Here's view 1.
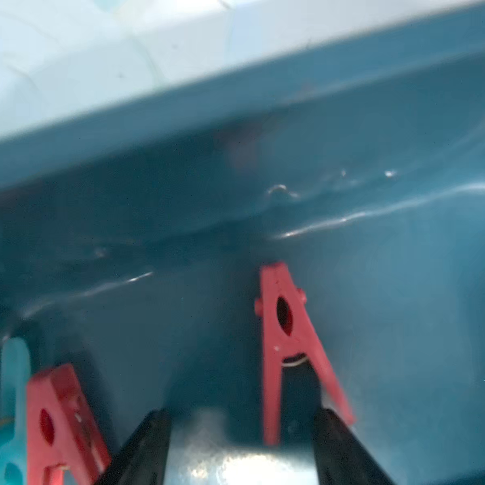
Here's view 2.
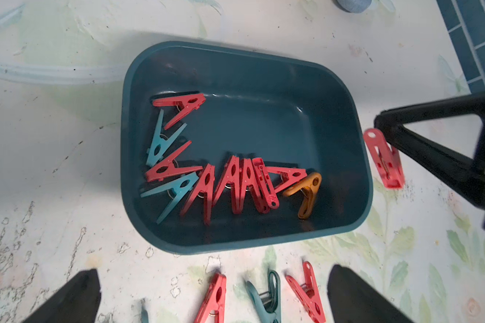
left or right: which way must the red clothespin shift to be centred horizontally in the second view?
left
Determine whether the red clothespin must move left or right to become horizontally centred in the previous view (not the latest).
right
